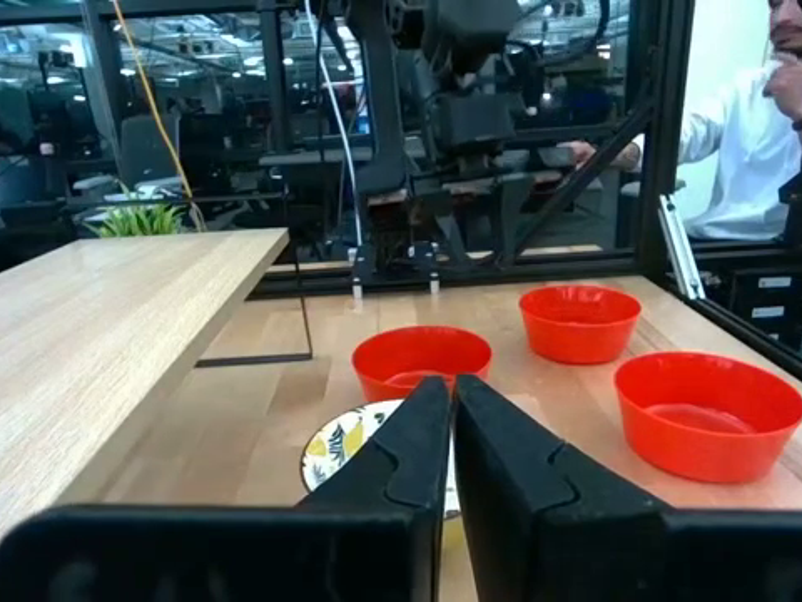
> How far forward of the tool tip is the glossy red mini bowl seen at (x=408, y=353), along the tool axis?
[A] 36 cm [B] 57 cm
A
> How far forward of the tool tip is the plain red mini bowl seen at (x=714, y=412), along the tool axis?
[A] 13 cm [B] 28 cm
B
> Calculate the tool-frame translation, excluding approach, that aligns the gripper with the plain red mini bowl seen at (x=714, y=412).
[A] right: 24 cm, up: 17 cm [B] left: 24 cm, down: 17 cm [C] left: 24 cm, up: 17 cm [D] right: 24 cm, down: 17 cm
D
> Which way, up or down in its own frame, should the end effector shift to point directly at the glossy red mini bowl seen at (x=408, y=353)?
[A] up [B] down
B
